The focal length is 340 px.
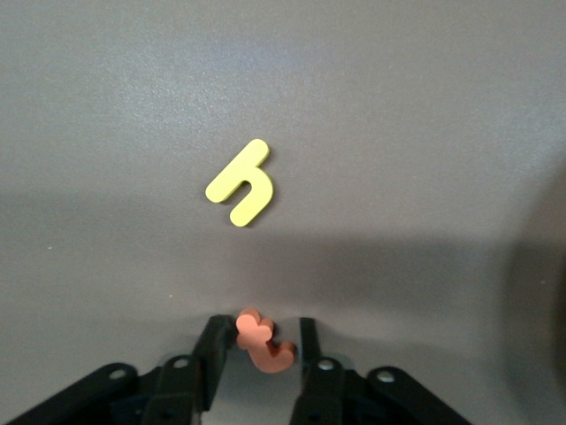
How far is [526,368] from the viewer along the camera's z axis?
151 millimetres

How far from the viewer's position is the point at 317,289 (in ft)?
0.51

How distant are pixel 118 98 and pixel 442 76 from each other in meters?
0.14

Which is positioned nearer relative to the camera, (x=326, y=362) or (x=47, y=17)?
(x=326, y=362)

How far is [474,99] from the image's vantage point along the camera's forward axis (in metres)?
0.14

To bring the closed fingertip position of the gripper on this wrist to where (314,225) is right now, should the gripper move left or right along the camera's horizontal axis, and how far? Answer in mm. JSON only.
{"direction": "right", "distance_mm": 24}

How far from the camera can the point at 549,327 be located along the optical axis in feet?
0.49

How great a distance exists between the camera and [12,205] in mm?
159

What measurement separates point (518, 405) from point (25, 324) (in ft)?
0.77

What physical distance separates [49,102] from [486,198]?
0.20m

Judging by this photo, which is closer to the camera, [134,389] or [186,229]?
[134,389]

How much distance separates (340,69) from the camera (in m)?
0.14

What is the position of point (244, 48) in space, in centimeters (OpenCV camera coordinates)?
(-1.8, -7.1, 14.6)

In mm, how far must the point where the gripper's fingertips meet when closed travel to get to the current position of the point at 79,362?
90

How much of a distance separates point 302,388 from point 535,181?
128 mm

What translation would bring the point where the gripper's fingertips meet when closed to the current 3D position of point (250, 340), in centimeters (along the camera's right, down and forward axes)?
(-0.4, -0.5, -1.5)

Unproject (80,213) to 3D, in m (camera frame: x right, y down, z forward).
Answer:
(-0.095, 0.000, 0.158)

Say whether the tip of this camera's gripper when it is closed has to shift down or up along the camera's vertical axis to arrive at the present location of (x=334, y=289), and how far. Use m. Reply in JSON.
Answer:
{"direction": "up", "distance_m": 0.026}

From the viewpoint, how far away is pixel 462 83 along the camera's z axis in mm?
143

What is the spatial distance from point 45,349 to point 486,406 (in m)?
0.21

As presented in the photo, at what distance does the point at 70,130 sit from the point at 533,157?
0.668 feet

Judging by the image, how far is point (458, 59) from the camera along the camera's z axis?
142 millimetres

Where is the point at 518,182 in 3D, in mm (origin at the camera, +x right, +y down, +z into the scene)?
(100, -13, 145)

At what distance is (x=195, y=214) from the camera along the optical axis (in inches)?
6.08

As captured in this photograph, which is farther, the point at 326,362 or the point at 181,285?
the point at 181,285
